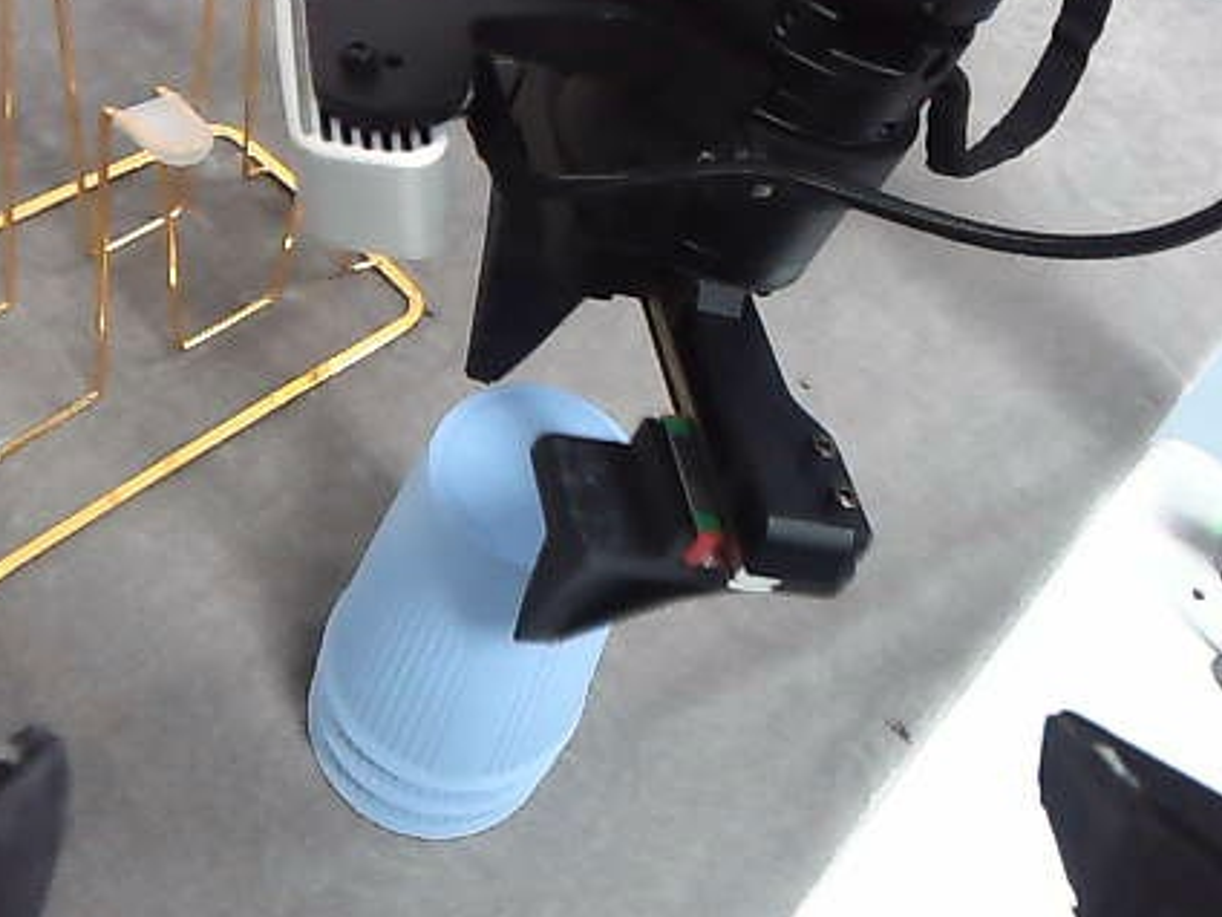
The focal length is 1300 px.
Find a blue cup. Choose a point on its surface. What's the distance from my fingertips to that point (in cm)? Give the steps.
Where the fingertips would meet: at (567, 756), depth ~ 12.3 cm
Blue cup: at (442, 716), depth ~ 35.8 cm
Ahead = object depth - fingertip depth = 35.8 - 12.3 = 23.5 cm
Right of the fingertips ~ -3.3 cm
Down from the fingertips ~ 4.6 cm
Straight-line distance = sqrt(ahead**2 + right**2 + down**2) = sqrt(23.5**2 + (-3.3)**2 + 4.6**2) = 24.2 cm
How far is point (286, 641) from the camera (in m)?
0.442
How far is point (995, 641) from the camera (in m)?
0.520
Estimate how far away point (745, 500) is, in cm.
26.0
